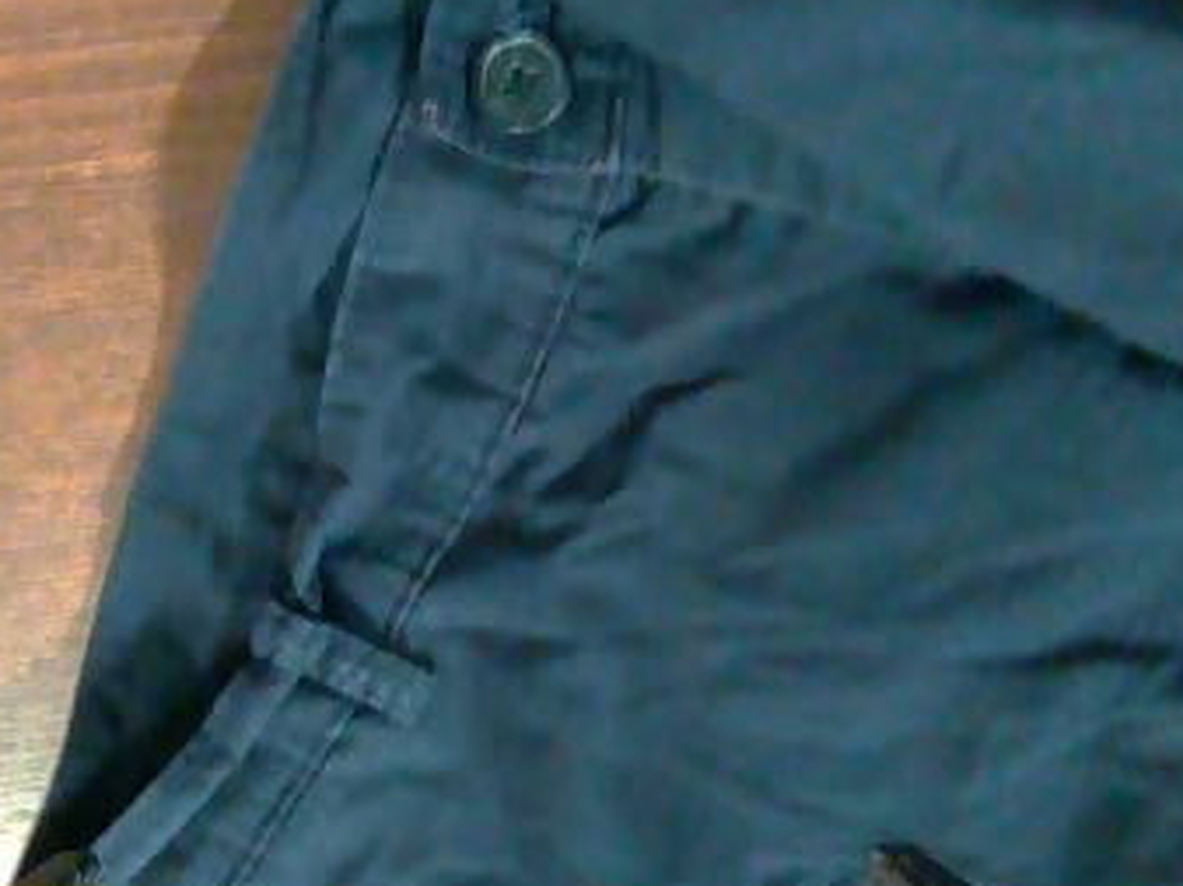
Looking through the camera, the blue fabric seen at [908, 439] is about 221 mm away.
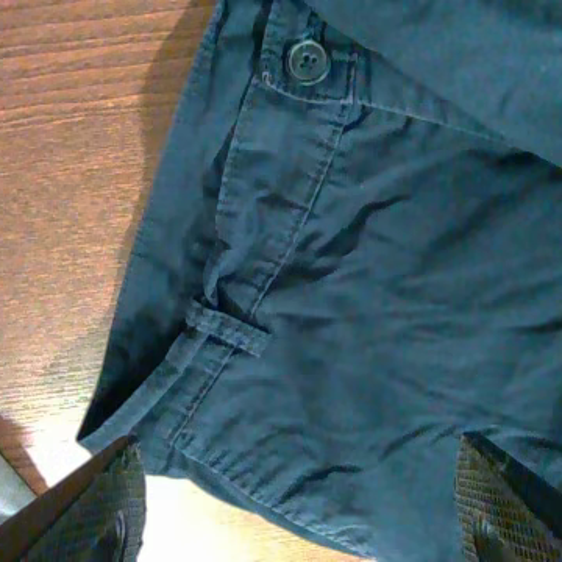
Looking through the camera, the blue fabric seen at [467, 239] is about 218 mm away.
